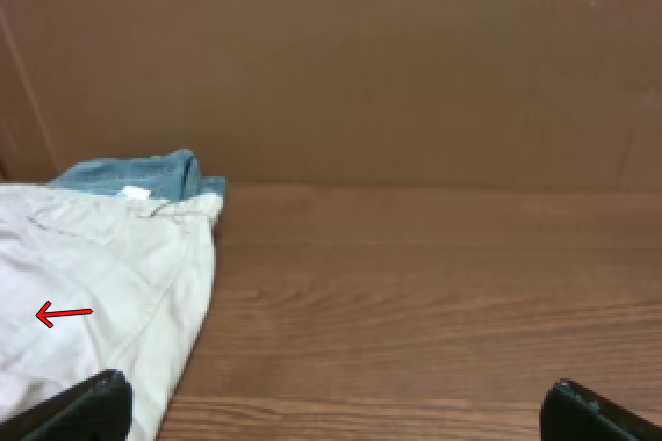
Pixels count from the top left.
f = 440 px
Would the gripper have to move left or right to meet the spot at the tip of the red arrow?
left
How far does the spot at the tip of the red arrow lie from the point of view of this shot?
roughly 32.7 cm
